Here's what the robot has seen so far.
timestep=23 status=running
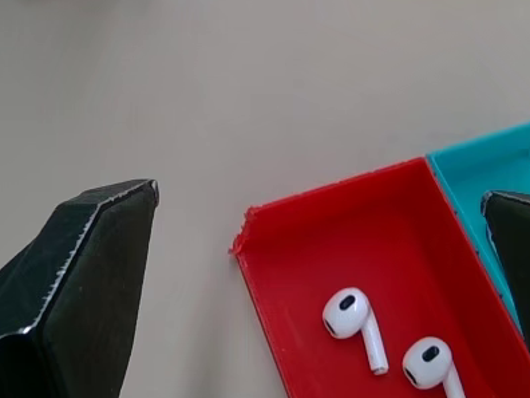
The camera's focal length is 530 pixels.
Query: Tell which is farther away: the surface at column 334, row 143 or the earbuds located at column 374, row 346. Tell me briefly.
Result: The farther one is the surface at column 334, row 143.
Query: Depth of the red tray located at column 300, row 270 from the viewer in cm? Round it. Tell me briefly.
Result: Its depth is about 20cm.
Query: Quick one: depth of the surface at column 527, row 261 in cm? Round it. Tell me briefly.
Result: I'd estimate 9cm.
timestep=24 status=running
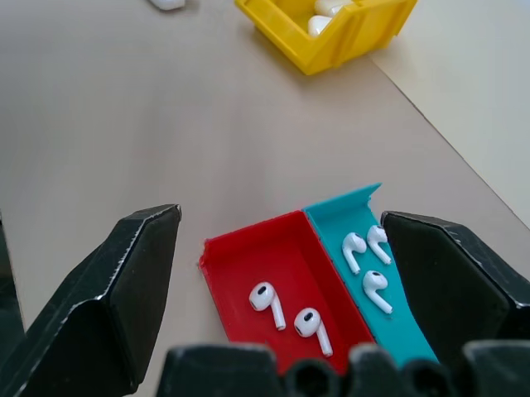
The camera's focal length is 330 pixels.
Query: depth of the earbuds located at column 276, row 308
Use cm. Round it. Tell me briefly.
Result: 21cm from the camera.
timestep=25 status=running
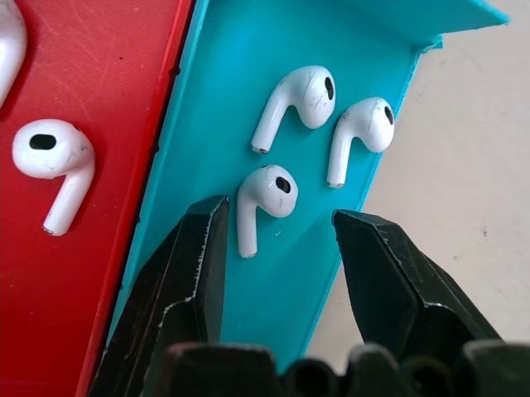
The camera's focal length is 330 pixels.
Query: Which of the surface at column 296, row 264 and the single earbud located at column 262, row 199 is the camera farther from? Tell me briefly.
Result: The surface at column 296, row 264 is further away.
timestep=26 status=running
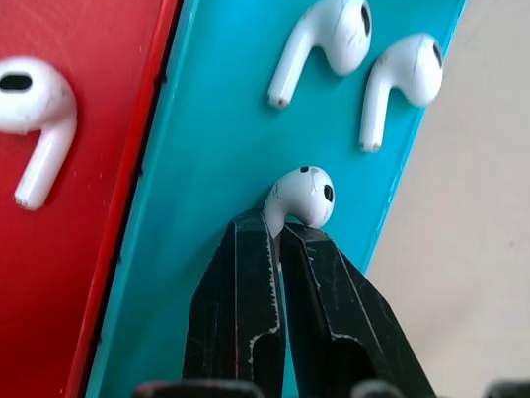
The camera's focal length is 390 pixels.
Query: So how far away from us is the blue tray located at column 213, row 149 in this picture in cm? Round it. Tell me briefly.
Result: Approximately 9cm.
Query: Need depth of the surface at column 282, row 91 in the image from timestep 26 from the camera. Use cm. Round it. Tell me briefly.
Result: Roughly 9cm from the viewpoint.
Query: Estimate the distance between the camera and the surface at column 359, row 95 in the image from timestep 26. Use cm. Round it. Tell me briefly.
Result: About 11cm.
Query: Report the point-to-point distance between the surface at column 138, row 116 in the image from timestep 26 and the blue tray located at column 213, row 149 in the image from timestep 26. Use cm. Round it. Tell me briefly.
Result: They're about 2cm apart.
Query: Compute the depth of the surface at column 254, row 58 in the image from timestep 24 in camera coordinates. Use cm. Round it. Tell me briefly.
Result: It's 33cm away.
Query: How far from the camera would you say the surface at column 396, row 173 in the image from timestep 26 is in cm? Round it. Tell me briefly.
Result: Estimated at 12cm.
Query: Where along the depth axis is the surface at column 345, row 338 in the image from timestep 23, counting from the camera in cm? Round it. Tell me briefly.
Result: It's 19cm away.
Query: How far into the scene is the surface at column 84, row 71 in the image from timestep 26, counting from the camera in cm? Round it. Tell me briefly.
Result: 8cm.
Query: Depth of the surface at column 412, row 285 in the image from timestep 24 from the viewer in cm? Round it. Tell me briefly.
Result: I'd estimate 9cm.
